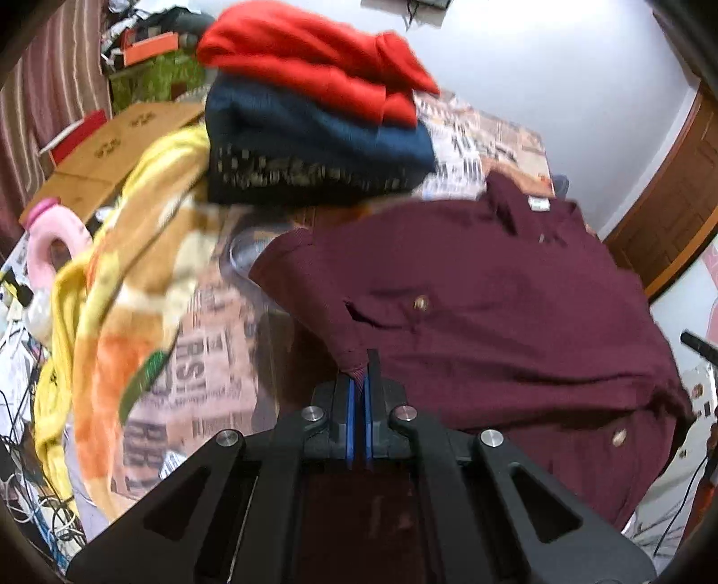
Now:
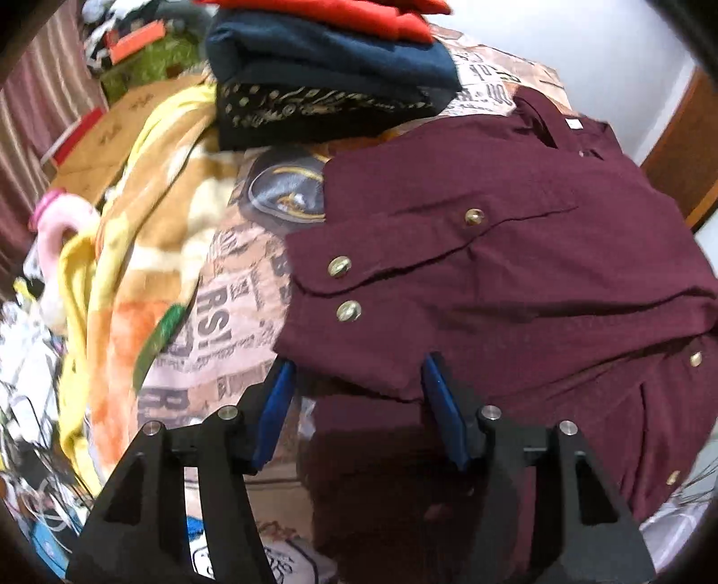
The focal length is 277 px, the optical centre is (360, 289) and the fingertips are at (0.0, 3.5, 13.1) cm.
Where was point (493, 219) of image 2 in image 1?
[438, 306]
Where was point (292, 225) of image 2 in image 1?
[264, 293]
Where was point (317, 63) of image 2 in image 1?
[303, 140]
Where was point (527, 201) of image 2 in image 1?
[472, 294]
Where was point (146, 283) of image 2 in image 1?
[131, 322]
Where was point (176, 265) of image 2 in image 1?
[159, 309]
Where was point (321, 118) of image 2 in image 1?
[303, 187]
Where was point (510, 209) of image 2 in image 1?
[455, 299]
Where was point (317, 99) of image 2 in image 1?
[301, 170]
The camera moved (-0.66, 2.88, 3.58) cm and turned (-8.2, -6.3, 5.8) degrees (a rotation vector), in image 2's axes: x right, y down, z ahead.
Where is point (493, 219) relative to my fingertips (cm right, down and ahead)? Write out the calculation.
Same point in image 1: (438, 306)
Lens distortion: too large to triangulate
Depth ~ 14.3 cm
Right of the camera ~ 7.7 cm
Down from the camera ~ -4.0 cm
From the fingertips = (right, down, depth) - fingertips = (7.7, -4.0, 14.3) - (0.0, 3.5, 13.1) = (7.7, -7.5, 1.2) cm
Between the fingers? no
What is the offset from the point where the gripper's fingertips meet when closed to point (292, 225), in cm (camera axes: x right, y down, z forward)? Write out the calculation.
Same point in image 1: (264, 293)
Lens distortion: too large to triangulate
Depth ~ 23.0 cm
Right of the camera ~ -5.9 cm
Down from the camera ~ -5.6 cm
From the fingertips = (right, down, depth) - fingertips = (-5.9, -5.6, 23.0) - (0.0, 3.5, 13.1) = (-5.9, -9.1, 9.9) cm
Between the fingers? no
